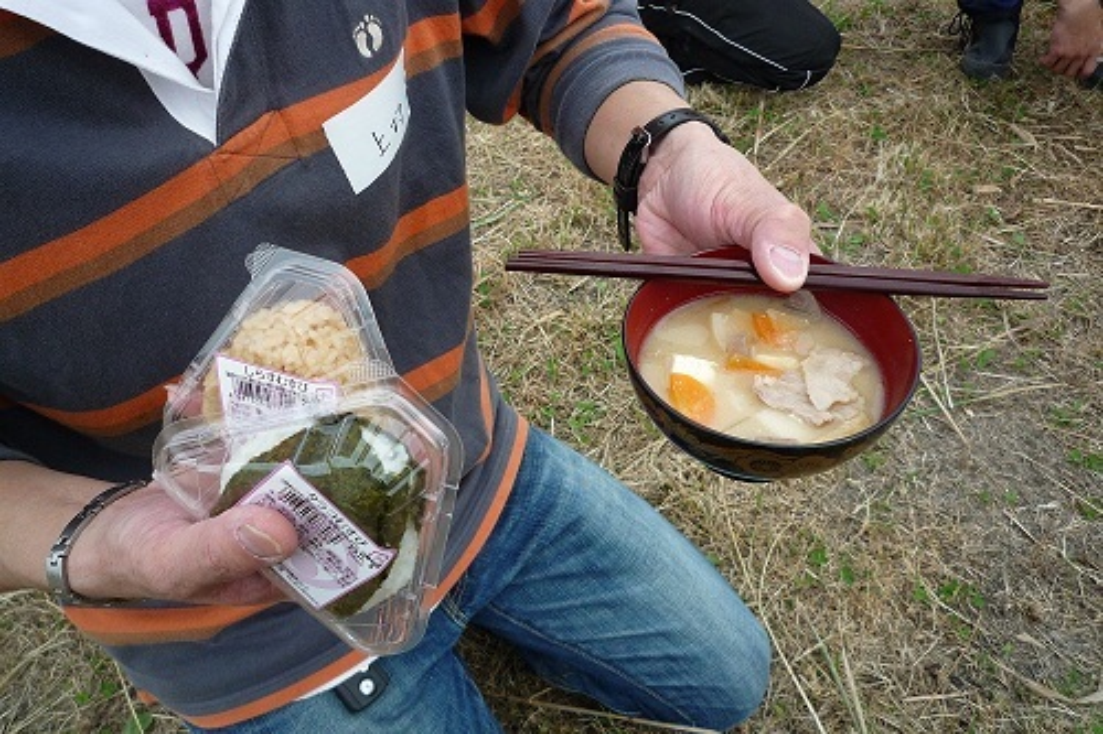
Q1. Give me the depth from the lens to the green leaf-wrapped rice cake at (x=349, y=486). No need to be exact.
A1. 0.52m

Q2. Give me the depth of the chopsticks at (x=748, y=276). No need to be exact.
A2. 0.64m

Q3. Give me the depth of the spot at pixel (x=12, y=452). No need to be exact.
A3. 0.60m

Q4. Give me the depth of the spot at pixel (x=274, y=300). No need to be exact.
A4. 0.56m

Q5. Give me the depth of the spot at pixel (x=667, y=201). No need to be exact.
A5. 0.72m

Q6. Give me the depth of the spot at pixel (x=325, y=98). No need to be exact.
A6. 0.59m

